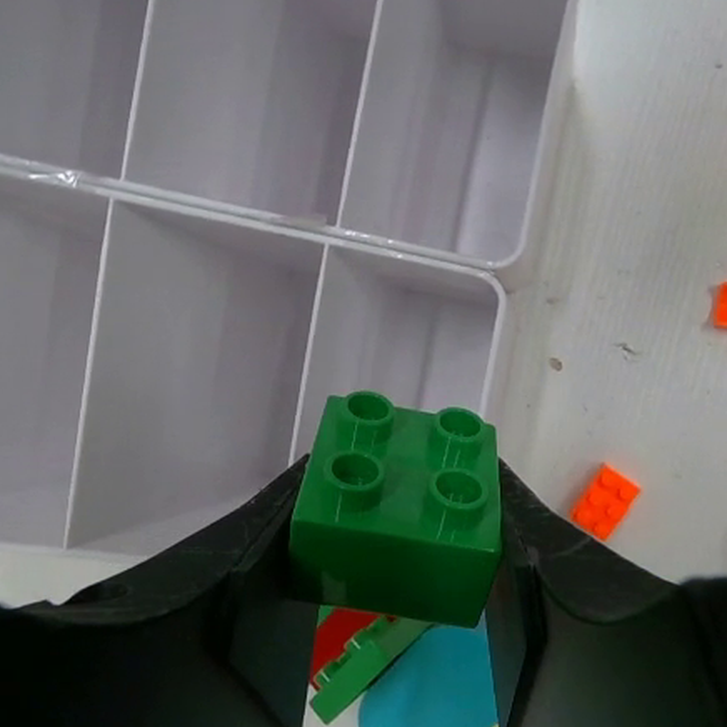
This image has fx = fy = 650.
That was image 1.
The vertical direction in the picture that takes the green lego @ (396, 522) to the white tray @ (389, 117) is up.
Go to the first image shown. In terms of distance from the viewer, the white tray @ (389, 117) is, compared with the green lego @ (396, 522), farther.
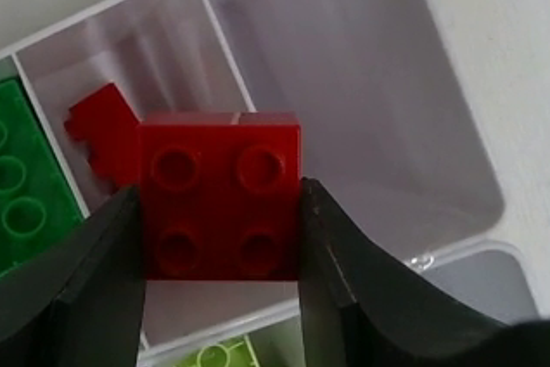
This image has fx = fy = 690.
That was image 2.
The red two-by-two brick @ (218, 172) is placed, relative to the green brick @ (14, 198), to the right in this shot.
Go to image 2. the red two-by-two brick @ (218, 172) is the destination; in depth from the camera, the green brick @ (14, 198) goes closer
